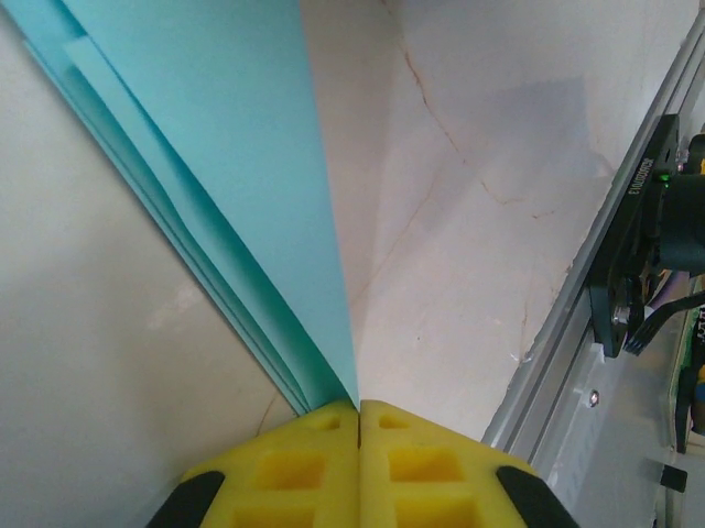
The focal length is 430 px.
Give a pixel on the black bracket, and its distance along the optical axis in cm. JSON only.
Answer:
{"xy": [644, 176], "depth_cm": 27.7}

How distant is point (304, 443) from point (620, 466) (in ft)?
1.300

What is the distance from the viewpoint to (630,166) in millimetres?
273

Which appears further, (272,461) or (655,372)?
(655,372)

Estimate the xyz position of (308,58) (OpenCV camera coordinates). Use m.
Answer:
(-0.008, -0.037, 0.078)

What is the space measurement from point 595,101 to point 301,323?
194 mm

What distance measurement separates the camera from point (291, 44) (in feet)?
0.246

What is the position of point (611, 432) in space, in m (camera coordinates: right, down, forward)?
(0.190, 0.125, 0.315)

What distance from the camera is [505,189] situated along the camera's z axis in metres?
0.142

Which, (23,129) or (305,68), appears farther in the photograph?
(305,68)

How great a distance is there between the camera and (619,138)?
9.50 inches

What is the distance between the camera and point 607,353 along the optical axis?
0.261m

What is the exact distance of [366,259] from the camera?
0.096 m

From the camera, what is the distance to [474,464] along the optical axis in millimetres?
64

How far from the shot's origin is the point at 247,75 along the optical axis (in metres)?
0.069

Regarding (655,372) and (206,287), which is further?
(655,372)

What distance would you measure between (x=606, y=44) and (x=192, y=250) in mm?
226

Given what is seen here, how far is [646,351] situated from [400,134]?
1.334 ft
